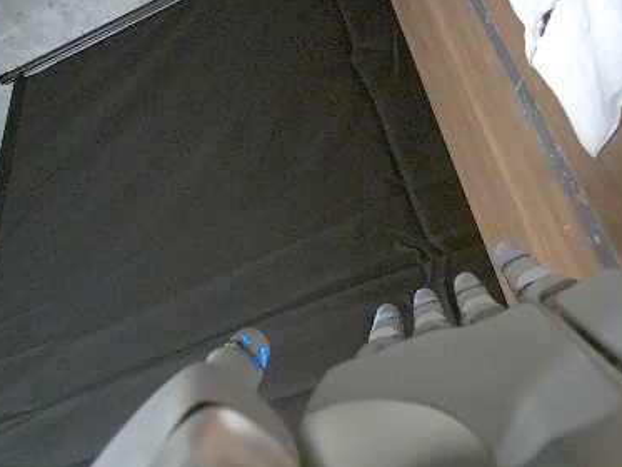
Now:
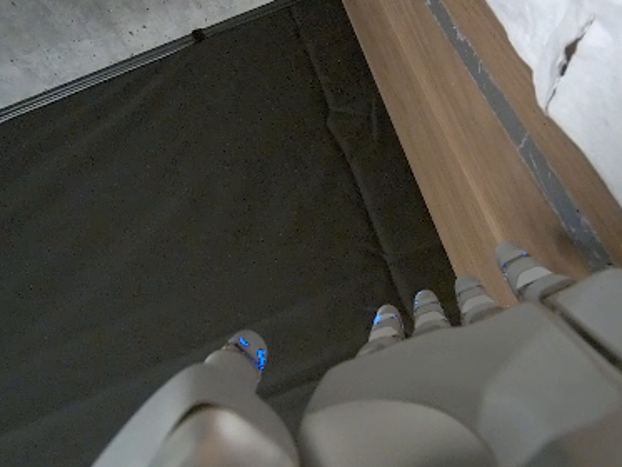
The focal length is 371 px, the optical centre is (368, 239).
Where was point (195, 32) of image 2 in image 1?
out of view
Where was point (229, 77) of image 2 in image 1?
[255, 15]
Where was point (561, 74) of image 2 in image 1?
[540, 35]
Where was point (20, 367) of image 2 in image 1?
[105, 280]
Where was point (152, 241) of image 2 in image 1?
[200, 175]
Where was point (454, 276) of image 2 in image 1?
[467, 203]
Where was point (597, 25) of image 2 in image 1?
[562, 2]
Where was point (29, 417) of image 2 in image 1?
[118, 318]
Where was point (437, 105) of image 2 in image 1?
[454, 47]
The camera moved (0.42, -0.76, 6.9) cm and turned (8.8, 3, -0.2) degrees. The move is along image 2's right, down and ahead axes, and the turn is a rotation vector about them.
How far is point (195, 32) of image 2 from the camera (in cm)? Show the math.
Match in image 1: out of view, so can't triangulate
Estimated depth: about 86.2 cm
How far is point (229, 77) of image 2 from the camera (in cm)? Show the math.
Match in image 1: (255, 15)
Lens distortion: small, but non-square pixels can throw off triangulation
Estimated depth: about 75.3 cm
